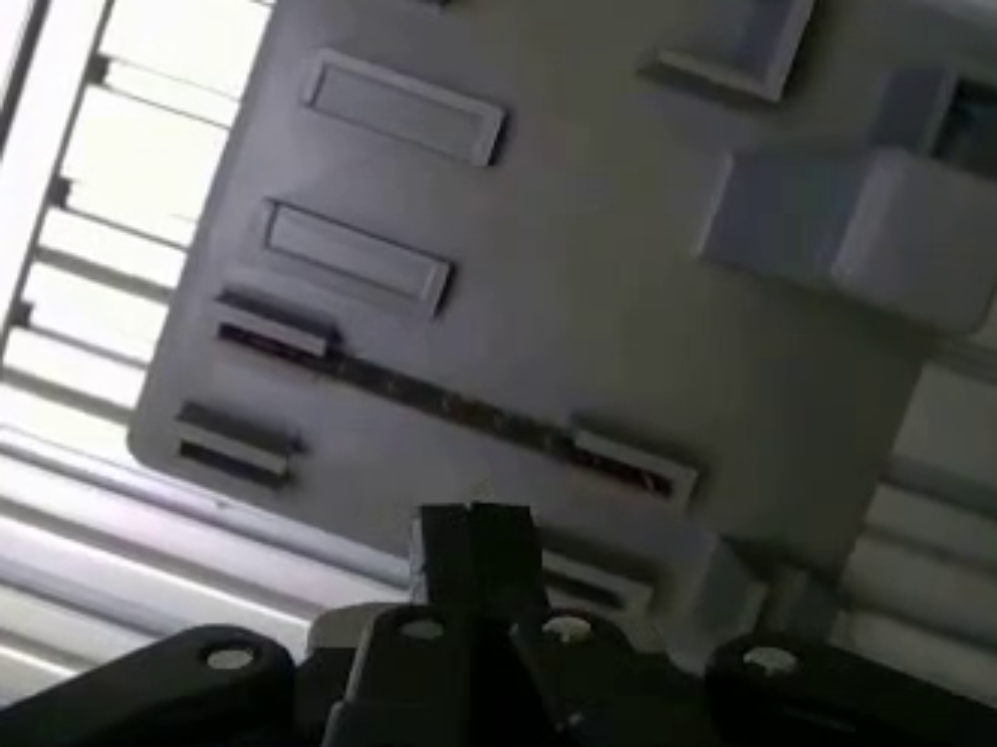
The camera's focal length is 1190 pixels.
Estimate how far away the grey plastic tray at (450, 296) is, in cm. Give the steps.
Actual size ≈ 21.4 cm
Edges: (236, 130), (920, 364)
Size in the image = √((920 - 236)² + (364 - 130)²) = 723 px
Depth = focal length · actual size / size in the image = 1190 · 21.4 / 723 = 35.2 cm
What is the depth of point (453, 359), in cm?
35.3
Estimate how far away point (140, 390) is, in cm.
36.7
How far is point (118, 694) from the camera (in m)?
0.105
